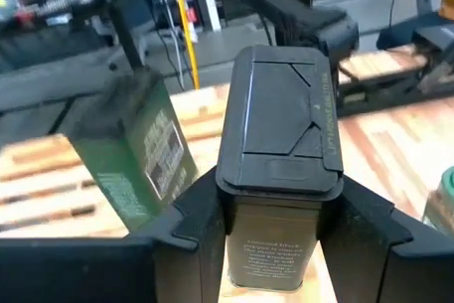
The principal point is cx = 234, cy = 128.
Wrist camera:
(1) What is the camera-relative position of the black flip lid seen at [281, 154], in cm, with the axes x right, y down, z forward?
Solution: 1.3, 0.7, 8.7
